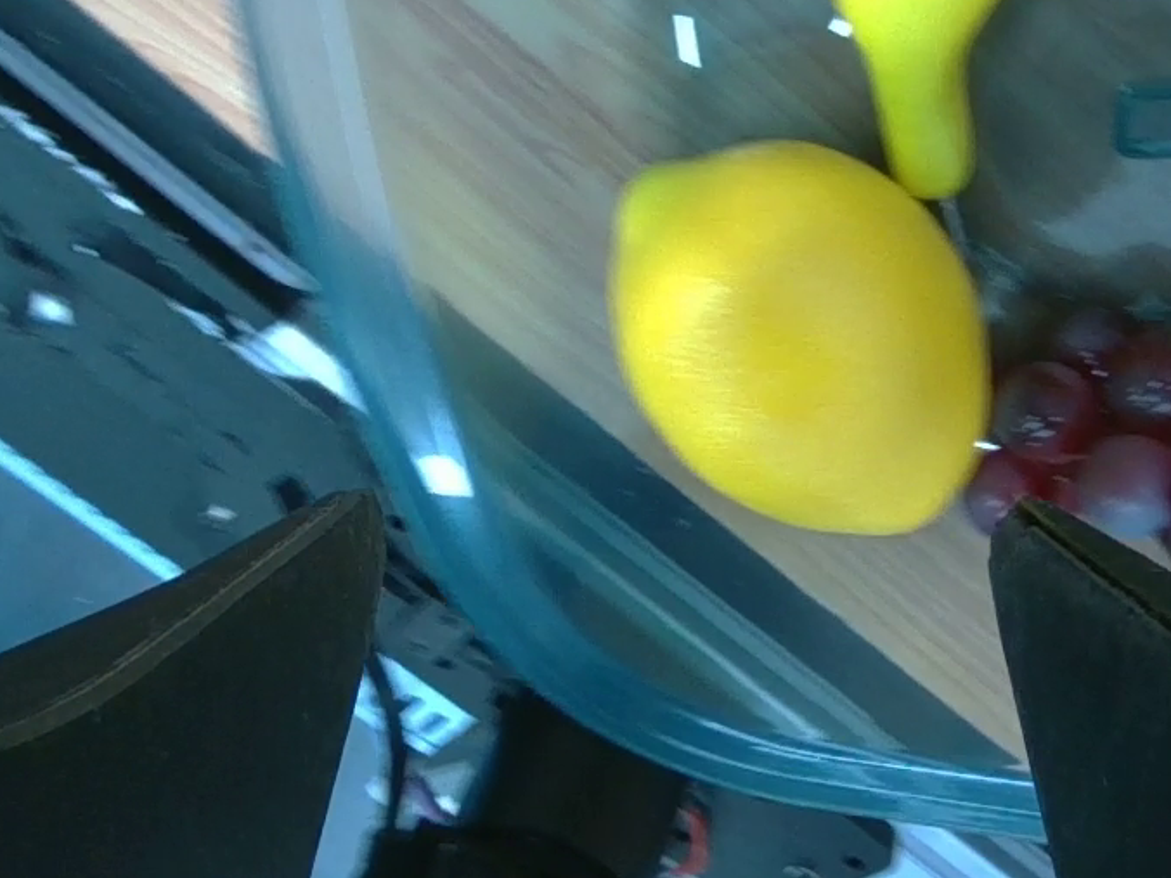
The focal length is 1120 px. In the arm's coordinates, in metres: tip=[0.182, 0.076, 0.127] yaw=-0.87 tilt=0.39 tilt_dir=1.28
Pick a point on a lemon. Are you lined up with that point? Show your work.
Lemon: pixel (799, 338)
Spot straight below the gripper: (753, 309)
Gap right in the picture ~ 0.009 m
Gap up in the picture ~ -0.004 m
Picture right, in the arm's axes = (cos(yaw), sin(yaw)) = (cos(-0.87), sin(-0.87)) = (0.645, -0.764)
Picture up, in the arm's axes = (-sin(yaw), cos(yaw)) = (0.764, 0.645)
Move = gap right * picture right + gap up * picture up = 0.009 * (0.645, -0.764) + (-0.004) * (0.764, 0.645) = (0.003, -0.009) m
Goal = tip + move = (0.182, 0.076) + (0.003, -0.009) = (0.185, 0.067) m
Distance to move = sqrt(0.003**2 + (-0.009)**2) = 0.009 m
Lined up (within 0.02 m)? 0.009 < 0.02, so yes
